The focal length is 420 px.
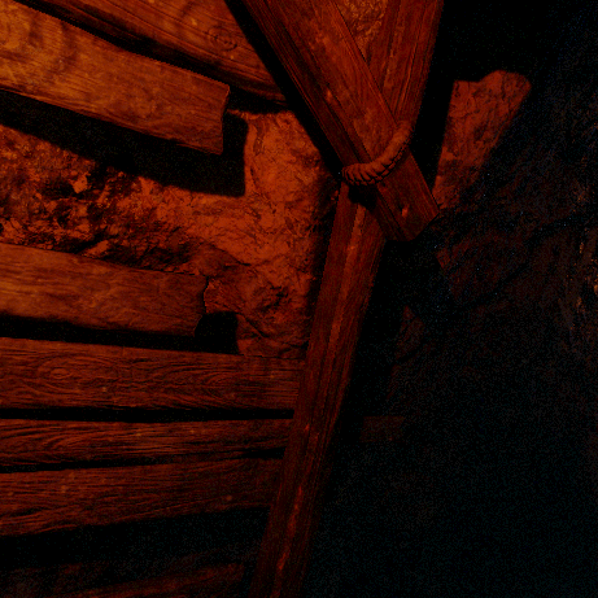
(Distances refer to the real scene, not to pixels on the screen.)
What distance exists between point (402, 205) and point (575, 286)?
2.42 metres

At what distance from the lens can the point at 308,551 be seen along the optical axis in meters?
1.78

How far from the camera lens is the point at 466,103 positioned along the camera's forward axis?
2.09 m

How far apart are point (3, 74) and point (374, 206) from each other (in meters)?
1.22

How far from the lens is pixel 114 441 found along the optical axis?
5.39 ft

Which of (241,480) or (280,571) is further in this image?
(241,480)

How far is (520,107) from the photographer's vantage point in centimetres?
209

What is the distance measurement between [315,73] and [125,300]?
1.00 metres

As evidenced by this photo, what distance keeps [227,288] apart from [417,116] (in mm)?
1135

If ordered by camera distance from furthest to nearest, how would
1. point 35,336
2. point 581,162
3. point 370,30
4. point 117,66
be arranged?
1. point 581,162
2. point 35,336
3. point 370,30
4. point 117,66

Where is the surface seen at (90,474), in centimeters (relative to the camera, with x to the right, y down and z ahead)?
(-78, 67, 162)

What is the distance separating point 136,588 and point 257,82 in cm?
211

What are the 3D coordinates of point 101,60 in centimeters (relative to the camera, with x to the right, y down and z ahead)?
(-62, -76, 142)

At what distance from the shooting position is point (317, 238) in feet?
6.46

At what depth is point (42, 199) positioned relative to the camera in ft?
5.43

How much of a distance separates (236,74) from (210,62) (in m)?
0.10

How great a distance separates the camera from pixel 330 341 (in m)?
1.64

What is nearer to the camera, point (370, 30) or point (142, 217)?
point (370, 30)

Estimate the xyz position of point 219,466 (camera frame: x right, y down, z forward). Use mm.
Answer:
(-340, 738, 1833)

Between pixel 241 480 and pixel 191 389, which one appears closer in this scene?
pixel 191 389

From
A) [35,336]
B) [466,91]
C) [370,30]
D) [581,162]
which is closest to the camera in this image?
[370,30]

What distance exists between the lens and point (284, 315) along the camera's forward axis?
82.4 inches

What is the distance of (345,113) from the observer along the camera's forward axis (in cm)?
133
